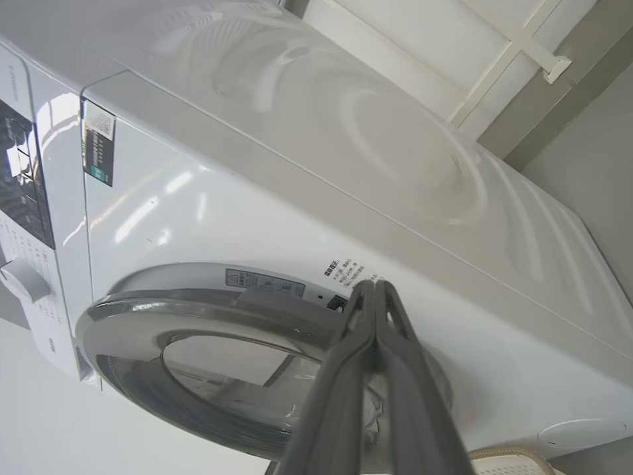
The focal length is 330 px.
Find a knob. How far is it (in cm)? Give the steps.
Position in the image: (22, 280)
Endpoints: (5, 263), (41, 299)
Size in the image = sqrt((41 - 5)^2 + (299 - 263)^2) = 51 px
Actual size: about 5.1 cm
Depth = focal length * actual size / size in the image = 330 * 5.1 / 51 = 33.0 cm
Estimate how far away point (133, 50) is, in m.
0.24
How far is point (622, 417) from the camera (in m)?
0.35
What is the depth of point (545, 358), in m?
0.29
